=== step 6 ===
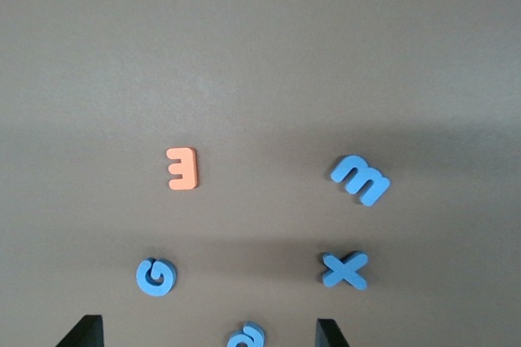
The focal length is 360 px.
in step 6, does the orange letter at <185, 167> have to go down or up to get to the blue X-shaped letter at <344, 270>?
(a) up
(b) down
(b)
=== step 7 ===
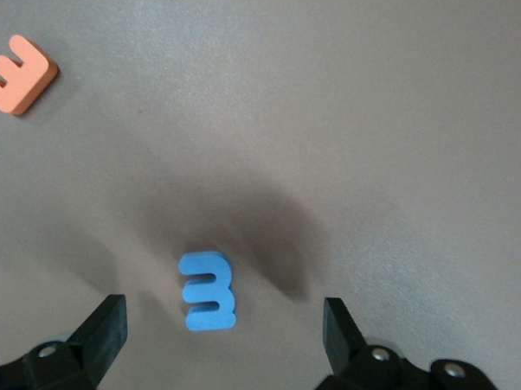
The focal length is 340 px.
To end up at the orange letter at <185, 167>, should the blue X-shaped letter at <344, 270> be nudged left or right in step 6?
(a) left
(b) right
(a)
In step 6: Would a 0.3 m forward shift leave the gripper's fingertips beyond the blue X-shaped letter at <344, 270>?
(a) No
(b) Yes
(b)
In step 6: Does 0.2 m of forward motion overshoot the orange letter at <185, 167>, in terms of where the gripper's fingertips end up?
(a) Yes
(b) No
(a)
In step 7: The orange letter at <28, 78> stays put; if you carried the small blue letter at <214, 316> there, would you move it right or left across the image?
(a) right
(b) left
(b)
